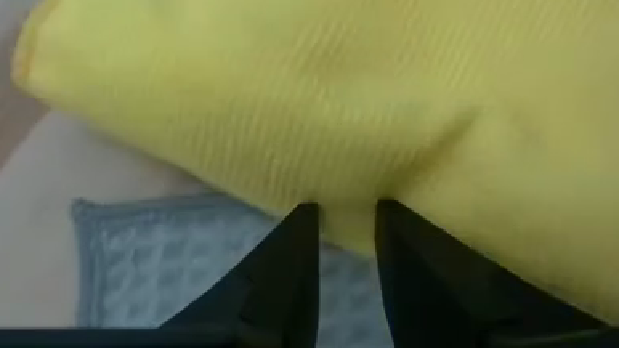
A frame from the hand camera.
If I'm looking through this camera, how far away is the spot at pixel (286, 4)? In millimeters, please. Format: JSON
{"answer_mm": 105}
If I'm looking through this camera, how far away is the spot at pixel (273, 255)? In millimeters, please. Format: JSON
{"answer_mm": 80}
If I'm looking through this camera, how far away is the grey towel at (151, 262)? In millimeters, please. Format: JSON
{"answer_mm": 128}
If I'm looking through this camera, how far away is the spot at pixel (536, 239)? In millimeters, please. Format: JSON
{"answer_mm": 97}
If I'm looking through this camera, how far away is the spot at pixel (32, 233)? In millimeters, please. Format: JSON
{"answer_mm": 137}
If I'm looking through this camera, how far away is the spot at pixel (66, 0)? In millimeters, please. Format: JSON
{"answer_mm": 111}
